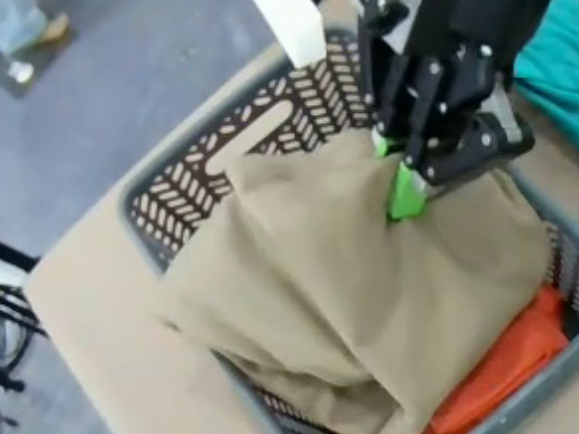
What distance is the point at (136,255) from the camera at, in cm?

66.4

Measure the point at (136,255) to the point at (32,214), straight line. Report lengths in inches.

55.7

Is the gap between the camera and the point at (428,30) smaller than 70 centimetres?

Yes.

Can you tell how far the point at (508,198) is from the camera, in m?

0.423

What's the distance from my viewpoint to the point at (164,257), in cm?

52.6

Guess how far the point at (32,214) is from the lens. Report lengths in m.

1.953

